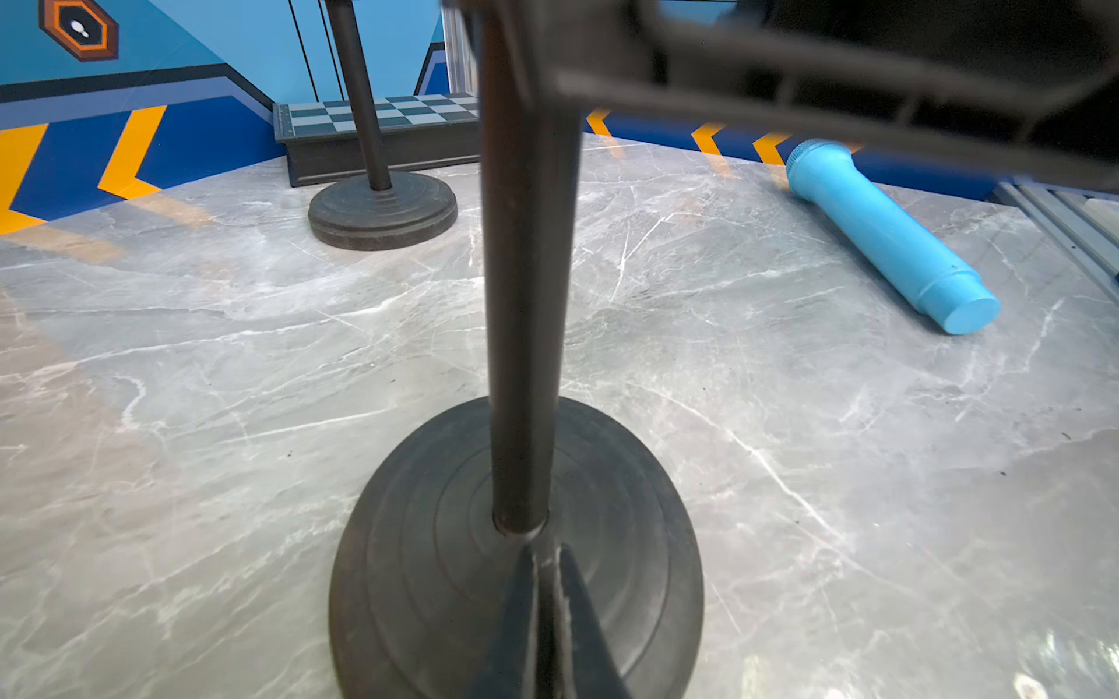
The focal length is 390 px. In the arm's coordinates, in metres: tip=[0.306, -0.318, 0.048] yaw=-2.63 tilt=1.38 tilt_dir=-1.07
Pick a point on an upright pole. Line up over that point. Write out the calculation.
Upright pole: pixel (527, 290)
Where the gripper would land: (543, 625)
Gap right in the image ≈ -0.006 m
Gap up in the image ≈ 0.014 m
Image right, in the arm's axes = (cos(yaw), sin(yaw)) = (cos(-2.63), sin(-2.63)) = (-0.872, -0.490)
Image up, in the arm's axes = (-sin(yaw), cos(yaw)) = (0.490, -0.872)
Move = gap right × image right + gap up × image up = -0.006 × (-0.872, -0.490) + 0.014 × (0.490, -0.872) = (0.012, -0.009) m
Target = tip + move = (0.306, -0.318) + (0.012, -0.009) = (0.318, -0.327) m
Distance to move = √(0.012² + (-0.009)²) = 0.015 m
Lined up before the move (within 0.02 m)? 0.015 < 0.02, so yes
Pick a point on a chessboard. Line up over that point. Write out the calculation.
Chessboard: pixel (419, 118)
Where the gripper would land: (543, 625)
Gap right in the image ≈ -0.135 m
Gap up in the image ≈ 0.417 m
Image right, in the arm's axes = (cos(yaw), sin(yaw)) = (cos(-2.63), sin(-2.63)) = (-0.872, -0.490)
Image up, in the arm's axes = (-sin(yaw), cos(yaw)) = (0.490, -0.872)
Move = gap right × image right + gap up × image up = -0.135 × (-0.872, -0.490) + 0.417 × (0.490, -0.872) = (0.322, -0.297) m
Target = tip + move = (0.306, -0.318) + (0.322, -0.297) = (0.628, -0.615) m
Distance to move = √(0.322² + (-0.297)²) = 0.438 m
Lined up before the move (within 0.02 m)? 0.438 ≥ 0.02, so no
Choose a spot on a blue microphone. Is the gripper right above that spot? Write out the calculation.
Blue microphone: pixel (890, 235)
Where the gripper would land: (543, 625)
Gap right in the image ≈ 0.233 m
Gap up in the image ≈ 0.206 m
Image right, in the arm's axes = (cos(yaw), sin(yaw)) = (cos(-2.63), sin(-2.63)) = (-0.872, -0.490)
Image up, in the arm's axes = (-sin(yaw), cos(yaw)) = (0.490, -0.872)
Move = gap right × image right + gap up × image up = 0.233 × (-0.872, -0.490) + 0.206 × (0.490, -0.872) = (-0.102, -0.294) m
Target = tip + move = (0.306, -0.318) + (-0.102, -0.294) = (0.204, -0.612) m
Distance to move = √((-0.102)² + (-0.294)²) = 0.311 m
Lined up (within 0.02 m)? 0.311 ≥ 0.02, so no
